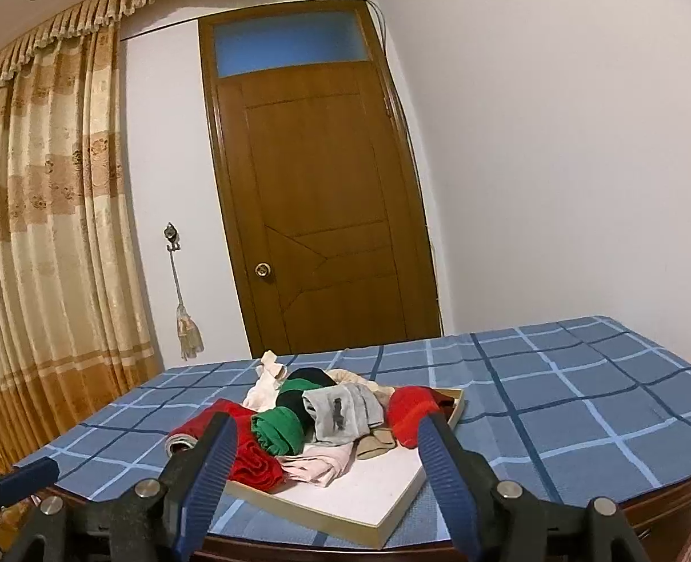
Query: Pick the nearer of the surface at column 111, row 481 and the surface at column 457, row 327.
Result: the surface at column 111, row 481
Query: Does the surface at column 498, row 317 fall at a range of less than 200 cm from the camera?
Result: yes
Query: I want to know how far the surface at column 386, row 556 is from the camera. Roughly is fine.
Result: 22 cm
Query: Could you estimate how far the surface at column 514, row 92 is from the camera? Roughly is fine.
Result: 81 cm
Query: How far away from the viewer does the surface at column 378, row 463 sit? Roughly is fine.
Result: 35 cm
